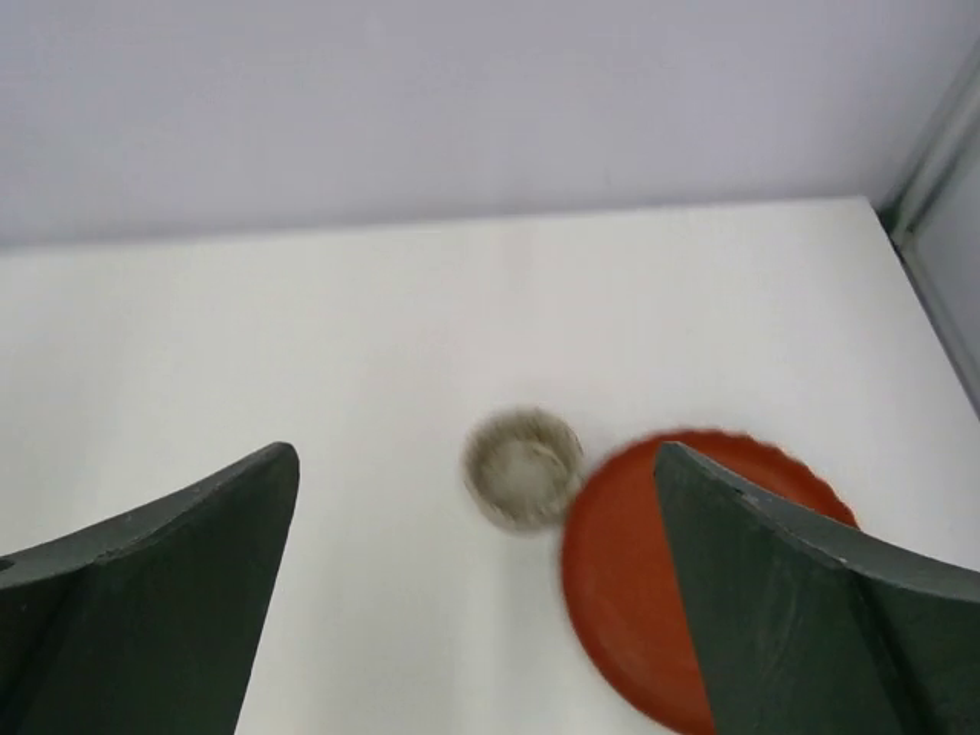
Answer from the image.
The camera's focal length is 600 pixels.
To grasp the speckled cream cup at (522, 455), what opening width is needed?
around 0.074 m
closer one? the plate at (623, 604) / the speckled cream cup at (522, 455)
the plate
